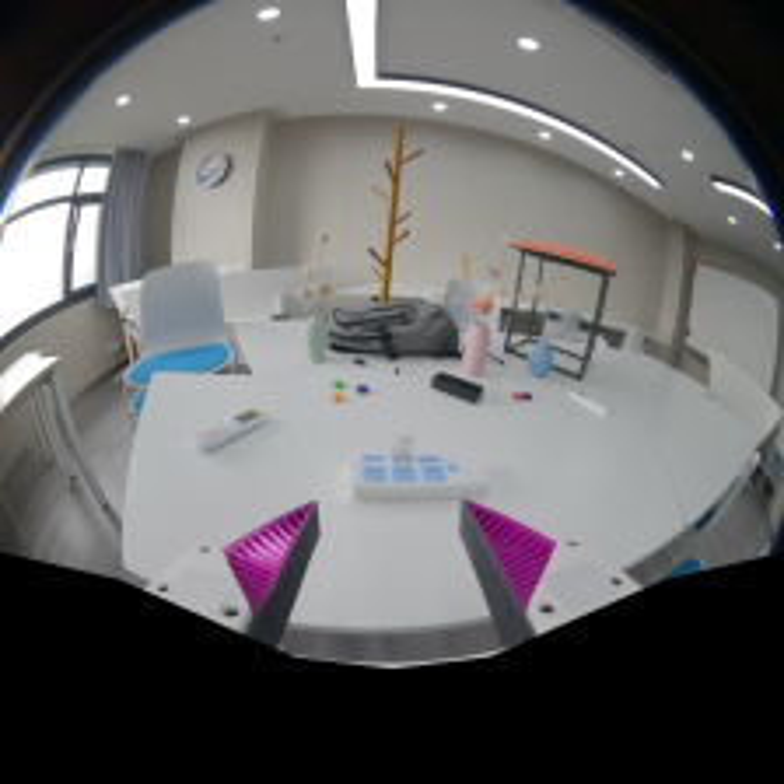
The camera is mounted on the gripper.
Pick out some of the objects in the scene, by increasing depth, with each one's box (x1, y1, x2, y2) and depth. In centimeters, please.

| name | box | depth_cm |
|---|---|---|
| white power strip | [350, 455, 486, 500] | 44.2 |
| white remote control | [192, 410, 270, 452] | 47.3 |
| black eyeglass case | [430, 374, 483, 402] | 78.1 |
| green vase | [308, 312, 329, 364] | 88.1 |
| pink vase | [462, 322, 490, 378] | 88.3 |
| blue vase | [528, 336, 553, 378] | 95.7 |
| gray backpack | [329, 298, 458, 360] | 97.6 |
| blue and white chair | [122, 262, 234, 416] | 107.5 |
| wooden coat rack | [368, 122, 424, 301] | 141.0 |
| wall clock | [196, 154, 231, 189] | 188.1 |
| blue and white chair | [623, 326, 644, 354] | 267.3 |

